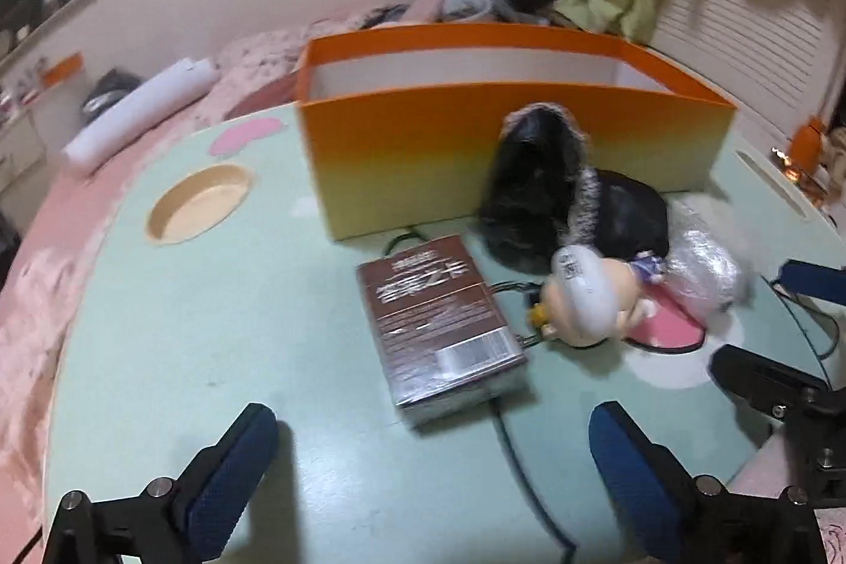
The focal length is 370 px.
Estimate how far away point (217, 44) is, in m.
0.909
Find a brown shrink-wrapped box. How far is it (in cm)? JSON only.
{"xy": [433, 324], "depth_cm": 11.0}
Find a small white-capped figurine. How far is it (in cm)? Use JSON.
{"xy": [584, 300], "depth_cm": 10.3}
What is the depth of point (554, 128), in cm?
10.8
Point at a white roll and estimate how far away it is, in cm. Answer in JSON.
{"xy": [137, 113], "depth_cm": 66.7}
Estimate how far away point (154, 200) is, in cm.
19.8
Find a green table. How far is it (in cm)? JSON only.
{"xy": [222, 360], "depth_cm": 12.5}
